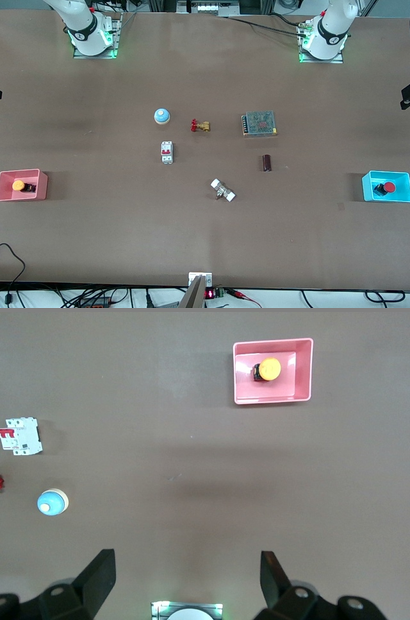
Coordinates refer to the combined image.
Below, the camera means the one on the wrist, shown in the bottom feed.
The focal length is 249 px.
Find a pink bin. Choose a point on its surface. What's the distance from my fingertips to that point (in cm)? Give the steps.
Where the fingertips would meet: at (190, 557), depth ≈ 16.4 cm
Pink bin: at (304, 376), depth ≈ 48.0 cm
Forward = object depth - fingertip depth = 48.0 - 16.4 = 31.6 cm
Right of the fingertips ≈ 20.1 cm
Down from the fingertips ≈ -23.6 cm
Straight-line distance = √(forward² + right² + down²) = √(31.6² + 20.1² + (-23.6)²) = 44.3 cm
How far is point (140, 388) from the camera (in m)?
0.531
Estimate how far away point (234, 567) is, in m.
0.636
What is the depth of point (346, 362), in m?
0.511
